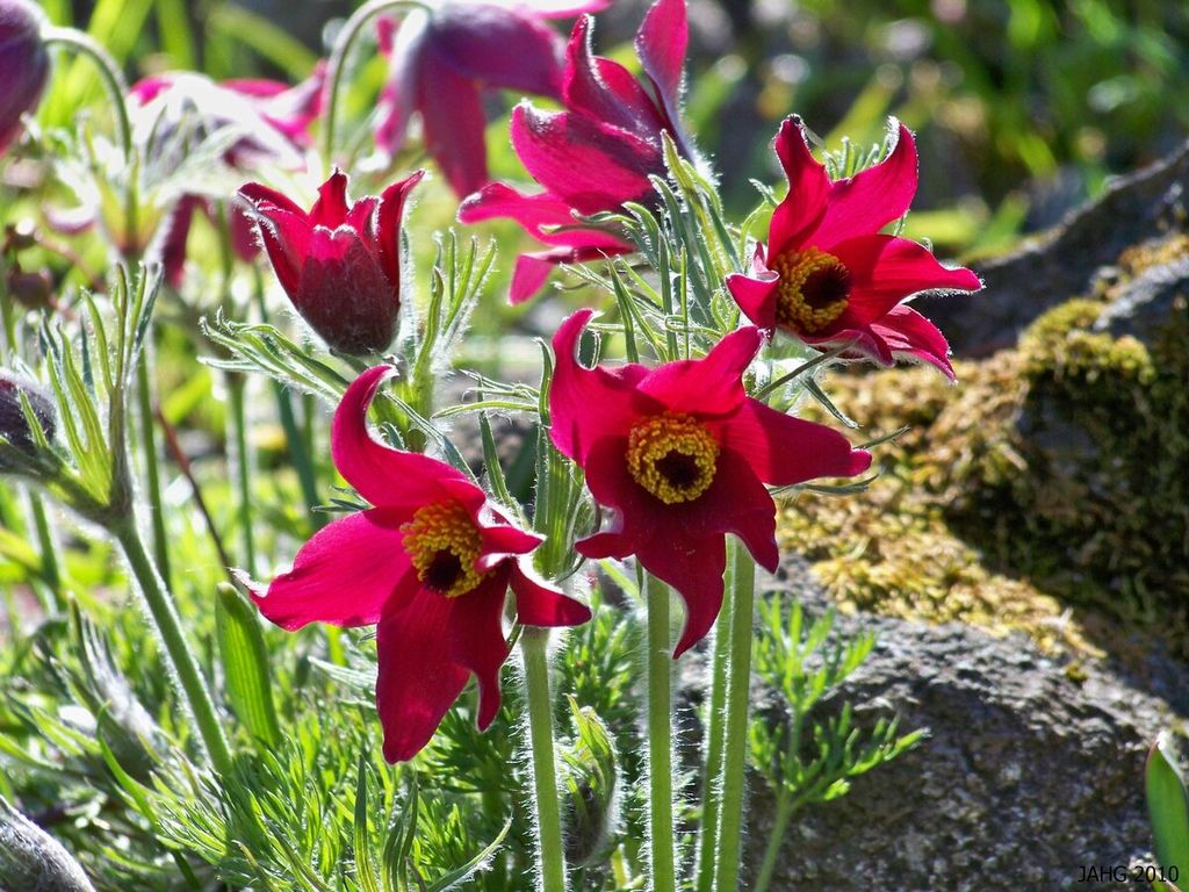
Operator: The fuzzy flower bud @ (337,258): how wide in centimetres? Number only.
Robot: 2.9
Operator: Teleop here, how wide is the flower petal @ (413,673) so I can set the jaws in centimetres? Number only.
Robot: 1.4
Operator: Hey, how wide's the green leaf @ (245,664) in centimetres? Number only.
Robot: 0.9
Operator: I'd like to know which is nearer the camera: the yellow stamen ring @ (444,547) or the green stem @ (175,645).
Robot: yellow stamen ring
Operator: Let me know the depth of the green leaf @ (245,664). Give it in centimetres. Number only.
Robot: 41.8
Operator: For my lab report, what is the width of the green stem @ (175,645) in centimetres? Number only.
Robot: 0.4
